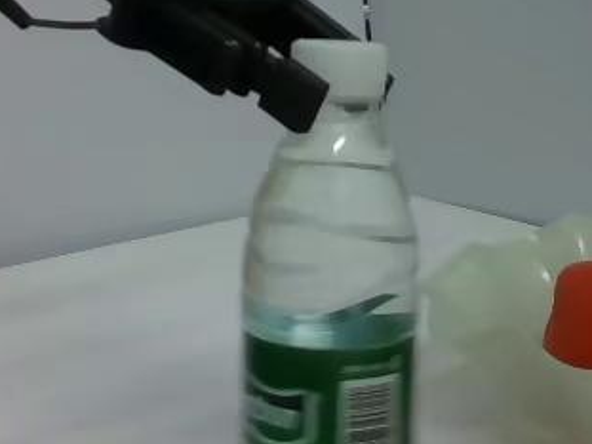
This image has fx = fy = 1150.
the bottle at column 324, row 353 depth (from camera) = 36.4 centimeters
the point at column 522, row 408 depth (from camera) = 48.1 centimeters
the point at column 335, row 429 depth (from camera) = 37.1 centimeters
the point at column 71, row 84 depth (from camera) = 90.3 centimeters
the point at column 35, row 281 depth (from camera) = 83.5 centimeters
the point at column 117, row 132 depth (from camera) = 92.5 centimeters
